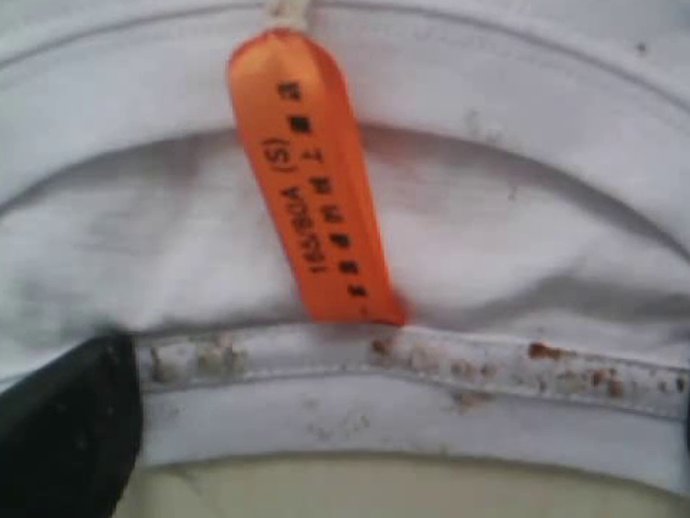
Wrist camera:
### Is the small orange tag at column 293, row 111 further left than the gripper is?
Yep.

